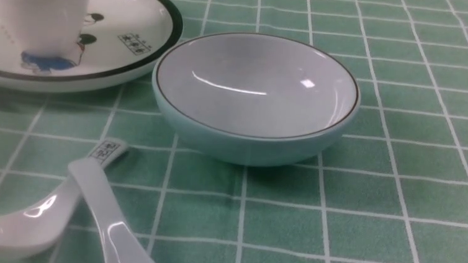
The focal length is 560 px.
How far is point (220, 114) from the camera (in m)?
0.399
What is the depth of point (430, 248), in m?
0.316
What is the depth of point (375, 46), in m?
0.495
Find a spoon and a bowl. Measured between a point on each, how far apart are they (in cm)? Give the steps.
Spoon: at (15, 235), depth ≈ 27.6 cm
Bowl: at (257, 95), depth ≈ 42.0 cm
Gap across the image ≈ 16.1 cm
Depth gap = 42.0 − 27.6 = 14.4 cm
Distance = √(gap across the image² + depth gap²) = √(16.1² + 14.4²) = 21.6 cm
